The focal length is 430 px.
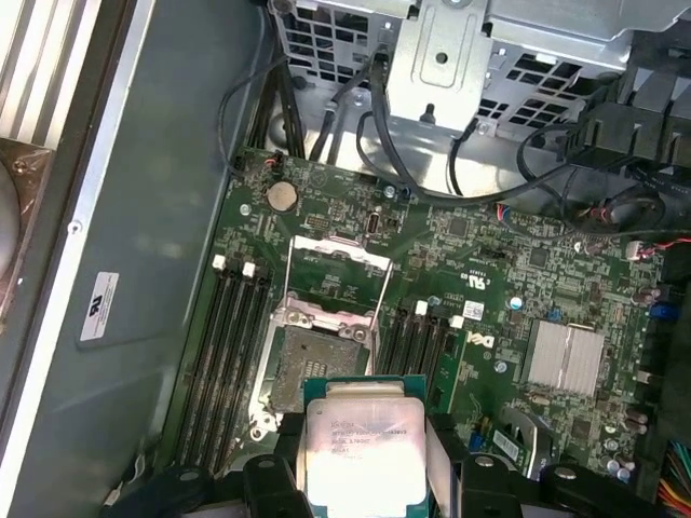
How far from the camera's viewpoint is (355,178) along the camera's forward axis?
0.30 m

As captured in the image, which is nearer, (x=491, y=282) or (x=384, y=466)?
(x=384, y=466)

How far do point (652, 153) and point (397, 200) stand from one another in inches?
5.73

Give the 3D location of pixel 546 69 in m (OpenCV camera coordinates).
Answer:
(0.113, -0.108, 0.235)

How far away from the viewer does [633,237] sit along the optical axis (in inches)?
11.51

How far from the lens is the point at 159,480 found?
103mm

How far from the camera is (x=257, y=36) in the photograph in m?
0.29

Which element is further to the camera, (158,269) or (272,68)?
(272,68)

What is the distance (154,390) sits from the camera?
0.27 meters

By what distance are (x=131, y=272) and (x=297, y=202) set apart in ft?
0.41

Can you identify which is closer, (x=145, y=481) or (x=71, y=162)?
(x=71, y=162)

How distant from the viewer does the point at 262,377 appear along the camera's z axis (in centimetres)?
28.8

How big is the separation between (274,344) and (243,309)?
32 millimetres

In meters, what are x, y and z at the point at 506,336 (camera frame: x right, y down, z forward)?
(0.111, 0.049, 0.288)

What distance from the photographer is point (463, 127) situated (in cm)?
21.7

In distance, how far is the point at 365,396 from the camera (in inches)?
6.33

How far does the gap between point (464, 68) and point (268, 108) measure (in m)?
0.15

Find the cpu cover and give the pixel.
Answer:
[314,246]
